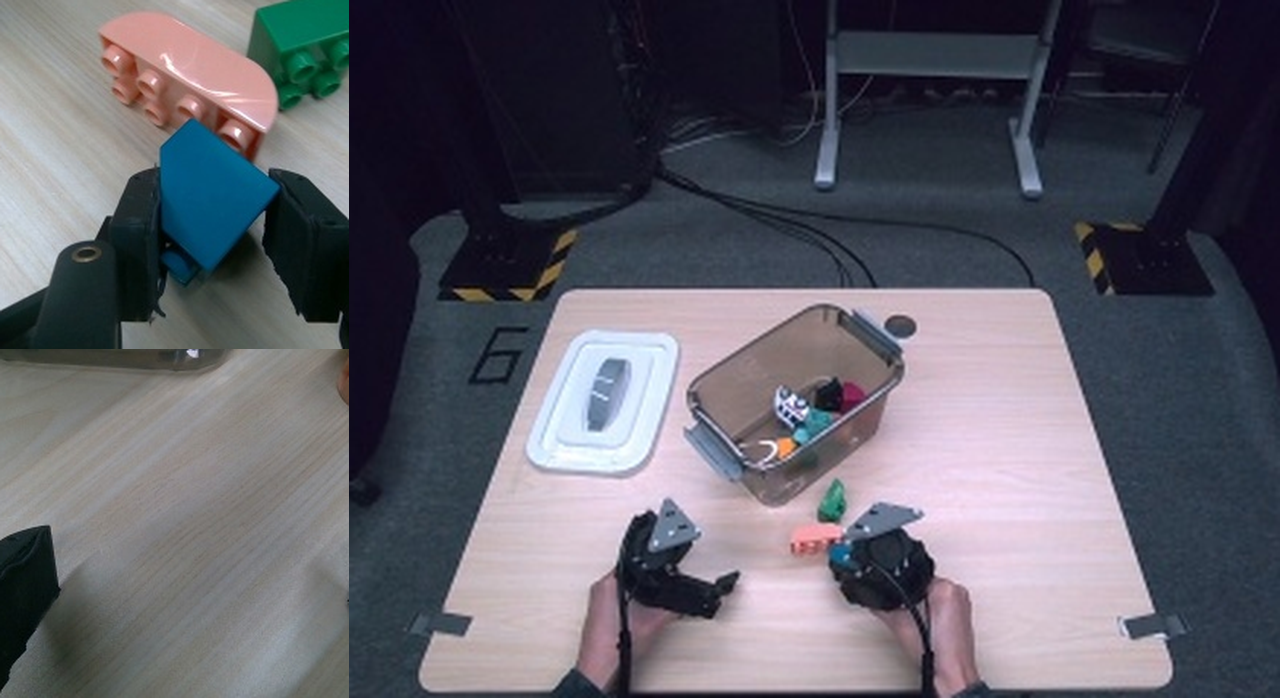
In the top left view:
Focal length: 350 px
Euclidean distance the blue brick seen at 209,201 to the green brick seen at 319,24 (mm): 75
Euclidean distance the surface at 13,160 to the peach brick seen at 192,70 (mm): 76
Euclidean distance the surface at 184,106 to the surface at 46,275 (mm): 71
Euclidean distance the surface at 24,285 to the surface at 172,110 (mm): 75
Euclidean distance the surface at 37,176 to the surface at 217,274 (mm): 74
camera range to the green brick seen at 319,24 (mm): 111
